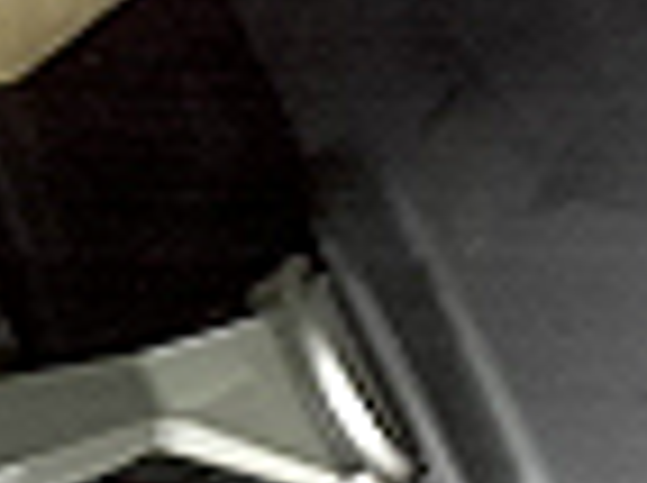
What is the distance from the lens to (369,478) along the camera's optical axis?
33.5 centimetres

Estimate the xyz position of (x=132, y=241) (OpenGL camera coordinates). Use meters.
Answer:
(-0.118, -0.001, -0.519)

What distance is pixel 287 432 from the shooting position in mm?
313

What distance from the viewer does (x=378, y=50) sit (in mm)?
441

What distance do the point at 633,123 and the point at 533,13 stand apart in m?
0.075

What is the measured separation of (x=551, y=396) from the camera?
0.376 m

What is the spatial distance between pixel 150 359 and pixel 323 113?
209mm

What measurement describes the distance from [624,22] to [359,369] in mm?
209

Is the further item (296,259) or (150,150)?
(150,150)

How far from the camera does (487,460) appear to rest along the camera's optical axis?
14.68 inches

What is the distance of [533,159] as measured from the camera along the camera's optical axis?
1.322ft

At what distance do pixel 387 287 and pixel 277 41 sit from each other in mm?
153

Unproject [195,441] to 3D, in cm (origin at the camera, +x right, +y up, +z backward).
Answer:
(-4.4, -6.9, -27.9)

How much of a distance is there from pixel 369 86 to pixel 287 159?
0.215 ft

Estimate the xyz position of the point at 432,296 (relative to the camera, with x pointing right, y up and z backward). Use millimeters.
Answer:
(54, -27, -404)

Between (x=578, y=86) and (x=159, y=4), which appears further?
(x=159, y=4)

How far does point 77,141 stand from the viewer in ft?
1.837

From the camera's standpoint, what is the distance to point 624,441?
36.2 centimetres

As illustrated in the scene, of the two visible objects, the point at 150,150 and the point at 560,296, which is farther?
the point at 150,150

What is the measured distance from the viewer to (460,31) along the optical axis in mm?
427

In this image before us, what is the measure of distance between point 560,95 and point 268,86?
0.167 meters
